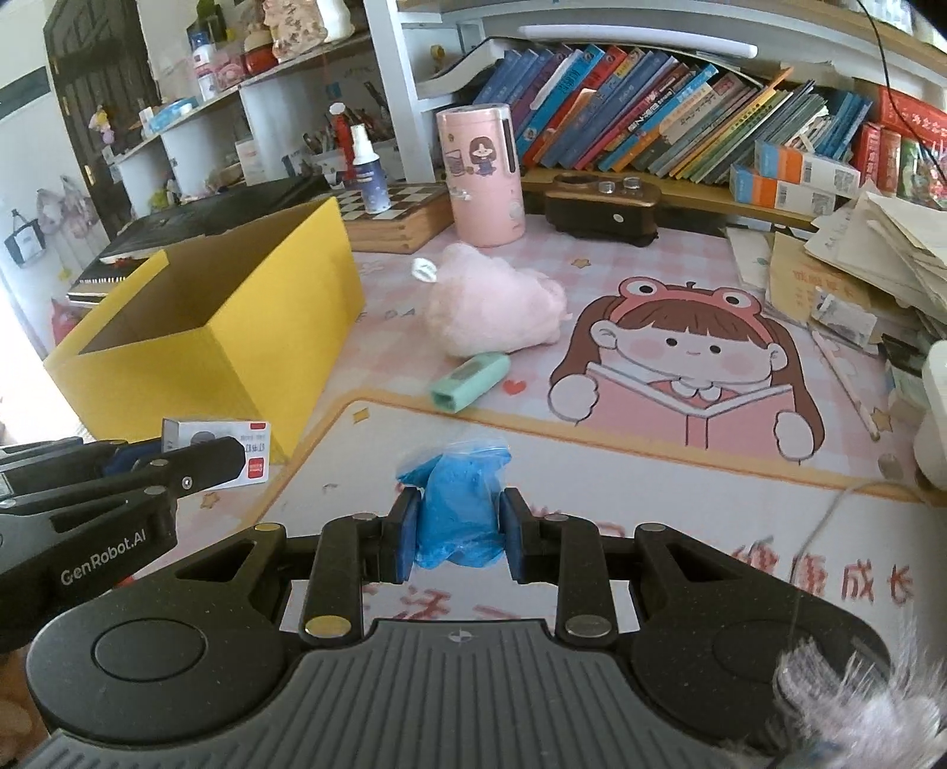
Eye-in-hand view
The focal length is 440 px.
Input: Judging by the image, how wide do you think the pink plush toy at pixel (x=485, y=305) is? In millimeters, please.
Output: About 99 millimeters.
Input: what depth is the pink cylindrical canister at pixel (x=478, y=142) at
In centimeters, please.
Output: The pink cylindrical canister at pixel (x=478, y=142) sits about 41.1 centimeters away.
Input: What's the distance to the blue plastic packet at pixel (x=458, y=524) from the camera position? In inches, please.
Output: 4.8 inches, roughly.
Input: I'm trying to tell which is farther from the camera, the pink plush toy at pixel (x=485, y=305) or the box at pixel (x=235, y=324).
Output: It would be the pink plush toy.
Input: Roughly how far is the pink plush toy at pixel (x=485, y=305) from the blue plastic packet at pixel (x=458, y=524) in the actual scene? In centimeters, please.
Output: 20.0 centimeters
